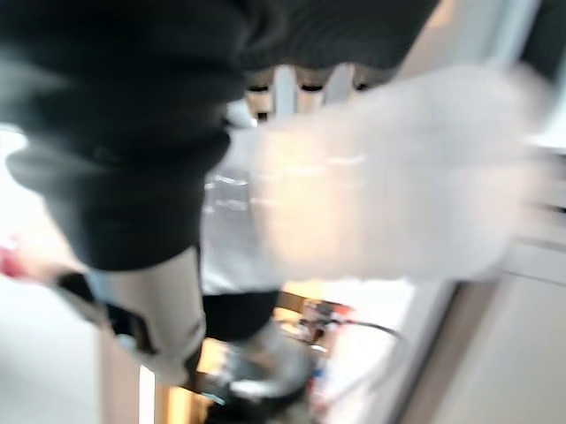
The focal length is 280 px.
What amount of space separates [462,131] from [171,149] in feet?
0.285

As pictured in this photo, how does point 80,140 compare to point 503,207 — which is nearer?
point 80,140

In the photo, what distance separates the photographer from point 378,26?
0.221 ft

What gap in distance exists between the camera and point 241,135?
107 mm

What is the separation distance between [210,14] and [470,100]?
3.21 inches

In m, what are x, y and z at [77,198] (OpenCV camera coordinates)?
(-0.038, -0.005, 0.056)

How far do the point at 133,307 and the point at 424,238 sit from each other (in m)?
0.096

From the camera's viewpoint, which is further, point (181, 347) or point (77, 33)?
point (181, 347)

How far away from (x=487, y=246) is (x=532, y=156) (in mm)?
31

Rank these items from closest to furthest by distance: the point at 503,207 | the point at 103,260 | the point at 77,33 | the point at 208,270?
the point at 77,33 → the point at 103,260 → the point at 503,207 → the point at 208,270

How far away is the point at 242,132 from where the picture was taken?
0.356ft

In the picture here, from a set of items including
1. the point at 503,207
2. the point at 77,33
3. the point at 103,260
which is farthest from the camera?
the point at 503,207

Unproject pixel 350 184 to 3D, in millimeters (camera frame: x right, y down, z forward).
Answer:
(28, -15, 98)

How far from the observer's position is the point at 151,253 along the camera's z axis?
0.223 feet

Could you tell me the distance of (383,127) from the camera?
0.305 ft

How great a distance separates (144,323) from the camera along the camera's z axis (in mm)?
83

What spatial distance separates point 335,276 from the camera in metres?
0.115

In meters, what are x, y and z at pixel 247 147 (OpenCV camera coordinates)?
(-0.008, -0.030, 0.105)

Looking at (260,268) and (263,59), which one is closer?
(263,59)

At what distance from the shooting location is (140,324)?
0.270 feet

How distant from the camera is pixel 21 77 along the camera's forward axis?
45 millimetres
